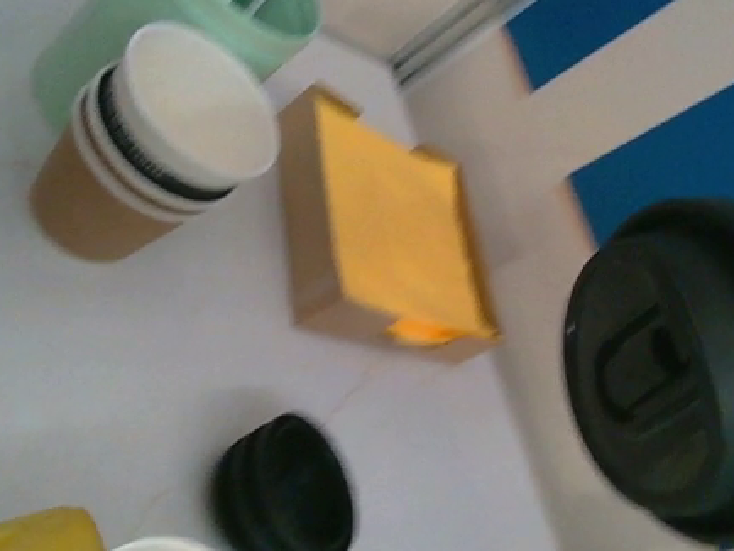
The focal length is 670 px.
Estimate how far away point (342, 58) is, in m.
0.73
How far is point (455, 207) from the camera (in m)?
0.70
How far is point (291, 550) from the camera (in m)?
0.36
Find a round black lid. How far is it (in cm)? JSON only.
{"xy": [701, 362], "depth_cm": 13.9}
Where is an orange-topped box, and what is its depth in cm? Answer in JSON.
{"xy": [388, 218], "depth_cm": 59.4}
